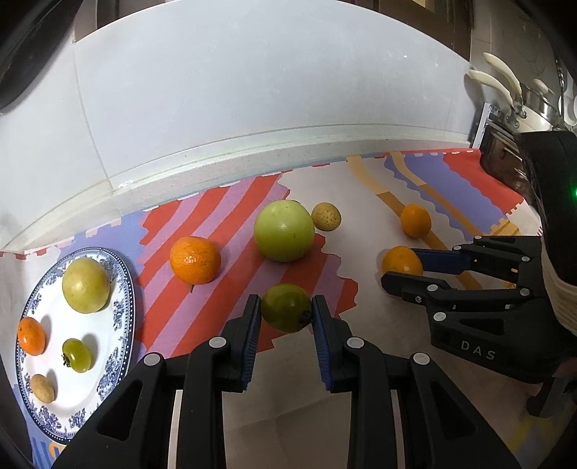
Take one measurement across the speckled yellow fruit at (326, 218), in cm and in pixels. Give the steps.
Real size: about 2.8 cm
Opposite edges: (320, 203), (332, 230)
Size in pixels = sqrt((332 - 320)^2 + (230 - 203)^2) = 30 px
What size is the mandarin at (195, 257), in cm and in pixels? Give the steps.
Real size: about 3.7 cm
Opposite edges: (195, 236), (195, 285)
Size in pixels = 285 - 236 = 49 px
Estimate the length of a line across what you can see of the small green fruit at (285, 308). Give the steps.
Real size: about 2.7 cm
Opposite edges: (285, 283), (285, 333)
Size in pixels = 333 - 283 = 50 px
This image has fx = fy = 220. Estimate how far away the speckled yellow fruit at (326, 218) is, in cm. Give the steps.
Depth = focal length * real size / size in pixels = 220 * 2.8 / 30 = 20.5 cm
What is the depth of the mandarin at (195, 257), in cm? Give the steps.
Depth = focal length * real size / size in pixels = 220 * 3.7 / 49 = 16.6 cm
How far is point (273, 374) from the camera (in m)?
0.12
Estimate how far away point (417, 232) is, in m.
0.19
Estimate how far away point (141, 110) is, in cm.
16.4
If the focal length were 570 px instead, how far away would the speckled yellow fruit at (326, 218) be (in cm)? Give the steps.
Depth = focal length * real size / size in pixels = 570 * 2.8 / 30 = 53.2 cm
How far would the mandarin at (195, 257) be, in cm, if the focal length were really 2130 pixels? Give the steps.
Depth = focal length * real size / size in pixels = 2130 * 3.7 / 49 = 160.8 cm
